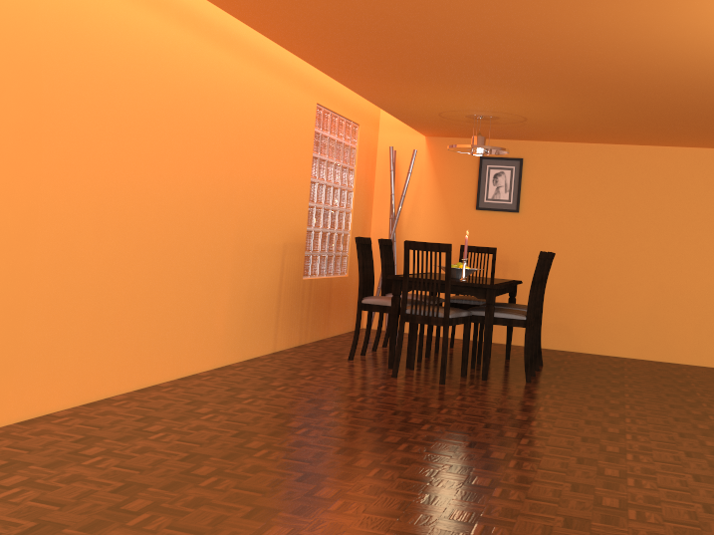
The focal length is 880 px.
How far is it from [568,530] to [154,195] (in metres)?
2.45

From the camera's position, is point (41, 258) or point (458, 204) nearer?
point (41, 258)

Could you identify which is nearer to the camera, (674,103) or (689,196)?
(674,103)

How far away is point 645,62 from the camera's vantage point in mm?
4116

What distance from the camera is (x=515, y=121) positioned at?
20.7 feet

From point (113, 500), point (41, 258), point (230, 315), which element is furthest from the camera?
point (230, 315)

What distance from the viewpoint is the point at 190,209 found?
4.49 meters

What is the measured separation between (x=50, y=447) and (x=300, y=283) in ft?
10.7

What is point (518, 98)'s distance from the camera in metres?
5.35

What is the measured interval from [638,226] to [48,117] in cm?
517

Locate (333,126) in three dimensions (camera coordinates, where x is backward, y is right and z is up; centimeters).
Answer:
(-660, -18, 106)

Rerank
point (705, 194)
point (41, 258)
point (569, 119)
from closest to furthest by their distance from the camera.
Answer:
point (41, 258) → point (569, 119) → point (705, 194)

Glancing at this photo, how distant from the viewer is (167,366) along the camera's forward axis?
441 centimetres

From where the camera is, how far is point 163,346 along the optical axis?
435cm

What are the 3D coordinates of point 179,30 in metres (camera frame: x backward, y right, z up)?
(-4.21, -0.86, 1.15)

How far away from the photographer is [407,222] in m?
7.70

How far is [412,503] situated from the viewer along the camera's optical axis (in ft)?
8.96

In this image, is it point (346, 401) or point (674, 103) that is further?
point (674, 103)

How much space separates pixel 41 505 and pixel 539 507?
1485 millimetres

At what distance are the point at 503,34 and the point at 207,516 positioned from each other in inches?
94.0

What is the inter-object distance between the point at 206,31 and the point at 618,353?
4412 mm

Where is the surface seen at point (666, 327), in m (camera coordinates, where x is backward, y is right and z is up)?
(-7.12, 2.46, -0.47)

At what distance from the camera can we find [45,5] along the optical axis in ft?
10.6
